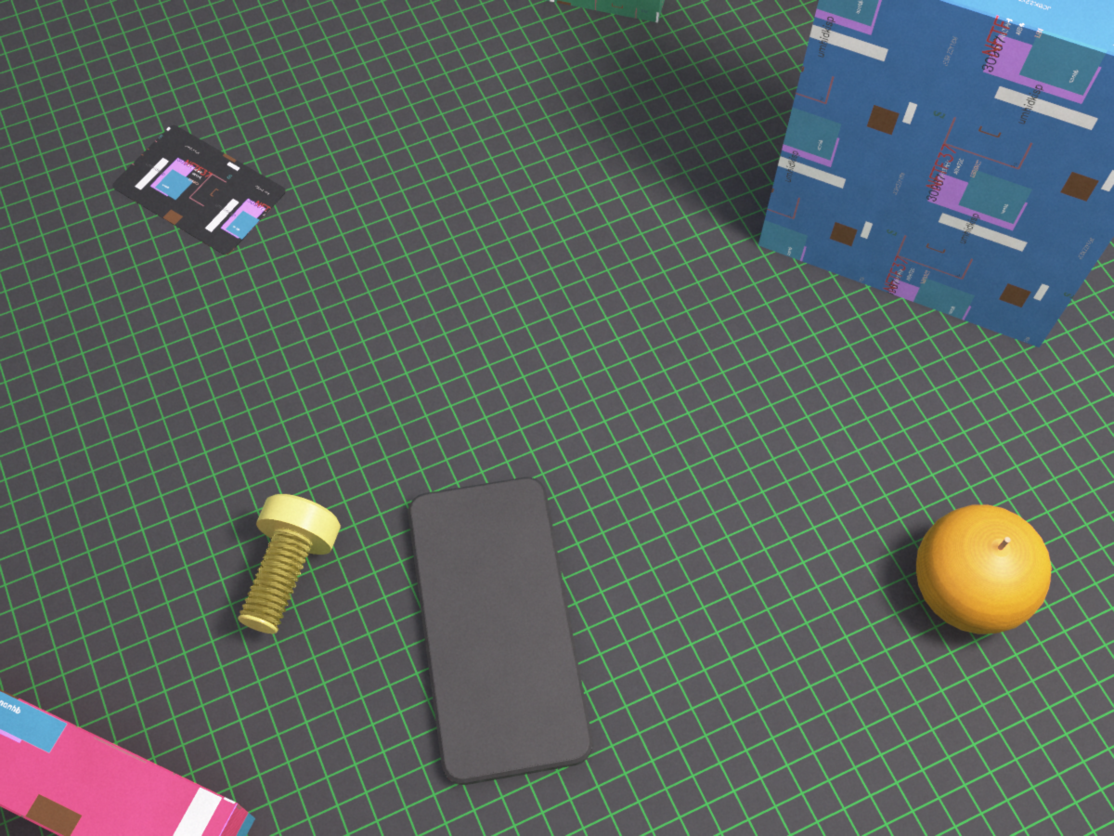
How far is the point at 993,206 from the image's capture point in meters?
0.623

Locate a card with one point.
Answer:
(199, 189)

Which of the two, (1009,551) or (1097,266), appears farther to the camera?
(1097,266)

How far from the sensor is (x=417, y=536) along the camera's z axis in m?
0.643

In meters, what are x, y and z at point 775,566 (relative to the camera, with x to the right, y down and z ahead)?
(0.108, 0.073, 0.645)

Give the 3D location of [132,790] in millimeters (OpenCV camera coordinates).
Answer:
(-181, 159, 558)

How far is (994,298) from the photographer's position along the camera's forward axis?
2.232 ft

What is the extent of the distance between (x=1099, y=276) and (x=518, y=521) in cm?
35.1

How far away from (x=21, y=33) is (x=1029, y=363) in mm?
621

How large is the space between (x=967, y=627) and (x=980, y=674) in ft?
0.108

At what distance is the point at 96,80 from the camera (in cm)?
78.1

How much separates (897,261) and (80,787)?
0.470 m

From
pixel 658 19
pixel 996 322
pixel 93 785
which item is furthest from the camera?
pixel 658 19

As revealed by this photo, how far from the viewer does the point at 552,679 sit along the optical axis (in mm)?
611

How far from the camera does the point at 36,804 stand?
21.86 inches

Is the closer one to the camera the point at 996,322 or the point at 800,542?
the point at 800,542

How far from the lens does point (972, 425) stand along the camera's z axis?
0.679 metres

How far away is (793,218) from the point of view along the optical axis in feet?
2.280
